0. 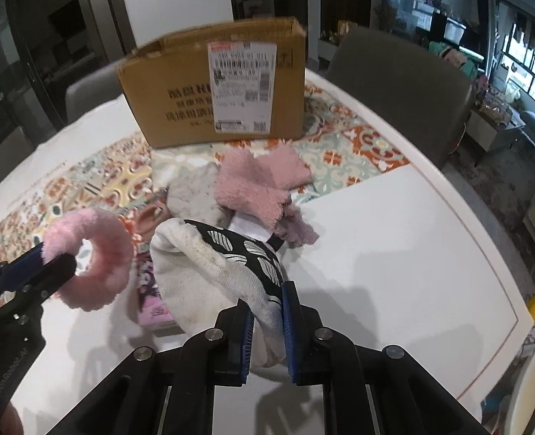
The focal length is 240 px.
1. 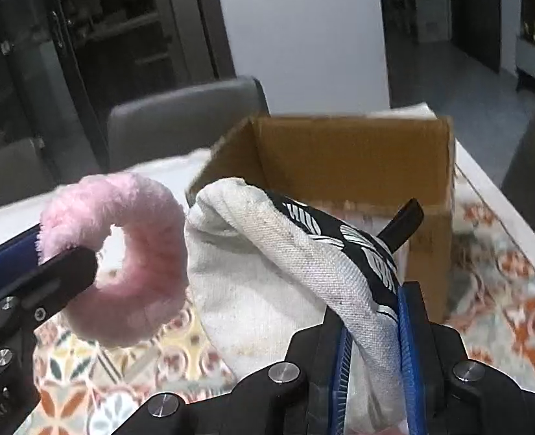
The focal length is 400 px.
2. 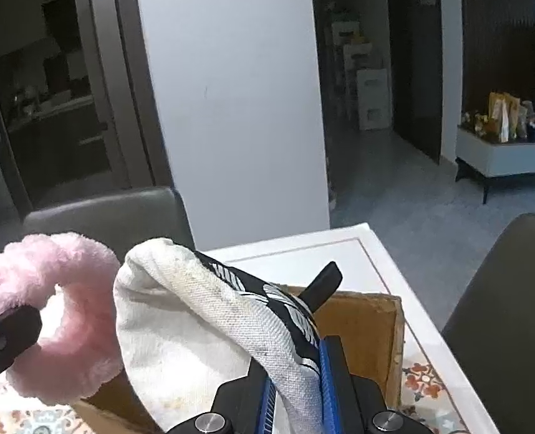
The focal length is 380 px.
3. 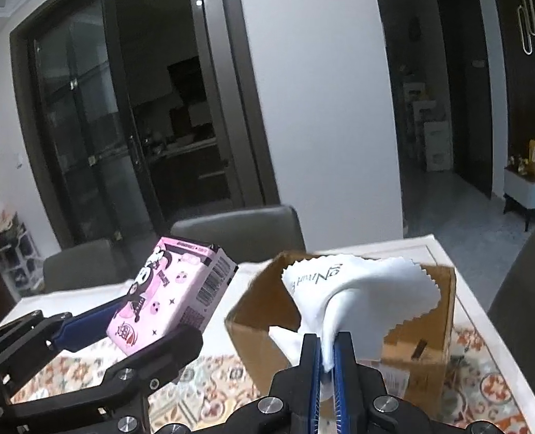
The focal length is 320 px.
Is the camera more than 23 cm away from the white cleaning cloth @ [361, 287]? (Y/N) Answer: N
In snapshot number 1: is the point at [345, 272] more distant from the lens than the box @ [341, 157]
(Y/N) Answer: N
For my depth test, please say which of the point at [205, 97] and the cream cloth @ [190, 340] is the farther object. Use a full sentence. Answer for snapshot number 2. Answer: In terms of distance to the camera, between the point at [205, 97] and the cream cloth @ [190, 340] the larger belongs to the point at [205, 97].
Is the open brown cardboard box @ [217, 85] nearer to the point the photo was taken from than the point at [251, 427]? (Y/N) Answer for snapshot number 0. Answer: N
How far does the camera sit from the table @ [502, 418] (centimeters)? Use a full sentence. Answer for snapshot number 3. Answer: The picture puts the table @ [502, 418] at a depth of 23.6 cm.
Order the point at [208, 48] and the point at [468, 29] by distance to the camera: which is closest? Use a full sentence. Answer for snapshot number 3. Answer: From the camera's viewpoint, the closer of the point at [208, 48] and the point at [468, 29] is the point at [208, 48].
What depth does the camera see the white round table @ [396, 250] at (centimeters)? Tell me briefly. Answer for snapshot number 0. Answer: The white round table @ [396, 250] sits 20.6 cm from the camera.
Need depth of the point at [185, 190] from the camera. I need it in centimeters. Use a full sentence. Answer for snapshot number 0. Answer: In camera coordinates, the point at [185, 190] has a depth of 25.1 cm.
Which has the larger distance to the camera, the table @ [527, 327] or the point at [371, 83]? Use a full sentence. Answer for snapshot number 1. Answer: Measured from the camera, the farther of the table @ [527, 327] and the point at [371, 83] is the point at [371, 83].
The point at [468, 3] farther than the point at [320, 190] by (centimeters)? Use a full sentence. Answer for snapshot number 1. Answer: Relative to the camera, the point at [468, 3] is deeper than the point at [320, 190] by 211.8 cm.
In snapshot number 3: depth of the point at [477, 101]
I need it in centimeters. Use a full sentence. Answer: As far as I can tell, the point at [477, 101] is 229.1 cm from the camera.
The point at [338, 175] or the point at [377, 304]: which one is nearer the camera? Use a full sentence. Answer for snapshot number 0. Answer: In the depth comparison of the point at [338, 175] and the point at [377, 304], the closer one is the point at [377, 304].
